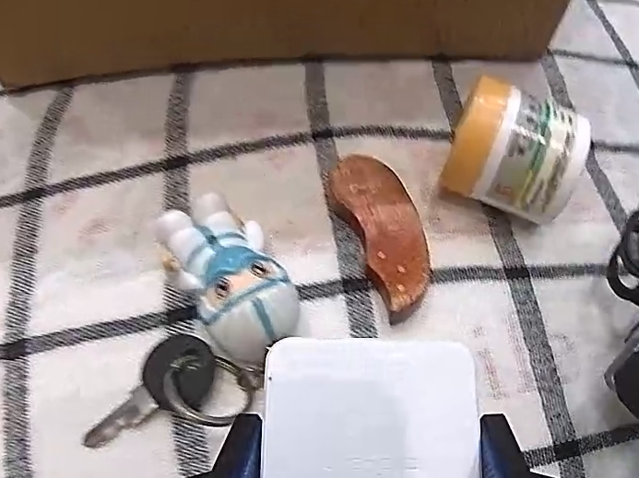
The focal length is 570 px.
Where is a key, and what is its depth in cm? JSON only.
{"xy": [155, 387], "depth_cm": 14.5}
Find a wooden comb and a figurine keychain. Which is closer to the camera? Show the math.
Wooden comb: pixel (384, 239), depth ≈ 16.9 cm
Figurine keychain: pixel (238, 277), depth ≈ 13.9 cm
Comparison: 13.9 < 16.9
Closer: figurine keychain
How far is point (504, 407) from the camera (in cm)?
15.9
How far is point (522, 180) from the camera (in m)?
0.164
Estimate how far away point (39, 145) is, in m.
0.179
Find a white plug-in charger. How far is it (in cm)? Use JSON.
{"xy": [370, 472], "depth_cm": 10.4}
